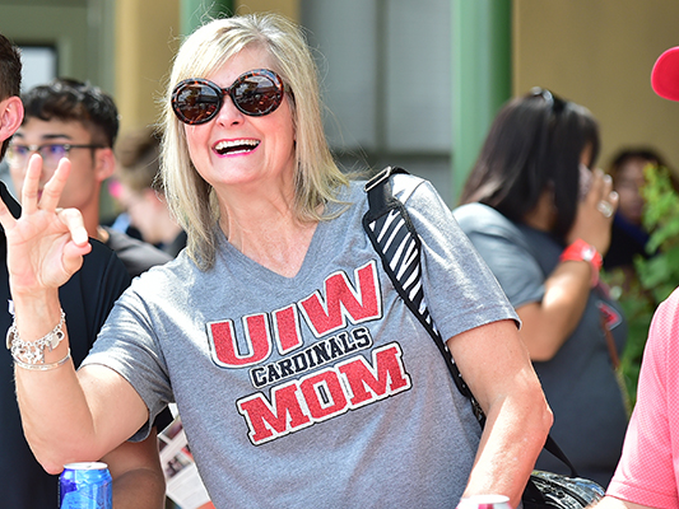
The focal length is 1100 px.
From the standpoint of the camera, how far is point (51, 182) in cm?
203

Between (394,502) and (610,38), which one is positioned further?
(610,38)

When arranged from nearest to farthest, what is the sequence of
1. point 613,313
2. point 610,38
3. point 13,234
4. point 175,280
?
1. point 13,234
2. point 175,280
3. point 613,313
4. point 610,38

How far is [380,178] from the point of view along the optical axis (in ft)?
8.00

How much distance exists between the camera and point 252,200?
94.8 inches

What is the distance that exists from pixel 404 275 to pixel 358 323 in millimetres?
140

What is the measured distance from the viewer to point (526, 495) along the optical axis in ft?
7.76

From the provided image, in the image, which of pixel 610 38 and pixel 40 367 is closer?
pixel 40 367

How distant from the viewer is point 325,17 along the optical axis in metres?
7.51

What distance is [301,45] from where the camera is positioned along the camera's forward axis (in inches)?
98.1

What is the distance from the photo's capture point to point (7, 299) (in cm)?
244

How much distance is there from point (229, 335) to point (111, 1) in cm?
472

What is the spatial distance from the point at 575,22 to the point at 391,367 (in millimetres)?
5487

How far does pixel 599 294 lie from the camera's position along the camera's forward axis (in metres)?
3.99

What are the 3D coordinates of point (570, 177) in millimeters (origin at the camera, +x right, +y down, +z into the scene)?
(753, -252, 3626)

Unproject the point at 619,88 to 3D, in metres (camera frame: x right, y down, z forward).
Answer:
(1.85, -1.10, 7.36)

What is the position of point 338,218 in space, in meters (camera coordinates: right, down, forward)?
(0.00, -0.08, 2.39)

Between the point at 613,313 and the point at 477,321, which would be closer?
the point at 477,321

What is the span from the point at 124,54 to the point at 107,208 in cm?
121

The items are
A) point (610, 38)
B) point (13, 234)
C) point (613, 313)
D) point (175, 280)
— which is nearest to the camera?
point (13, 234)

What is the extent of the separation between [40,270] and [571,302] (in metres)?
1.87

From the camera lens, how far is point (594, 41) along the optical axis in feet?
23.9

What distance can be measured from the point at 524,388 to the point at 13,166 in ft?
7.65
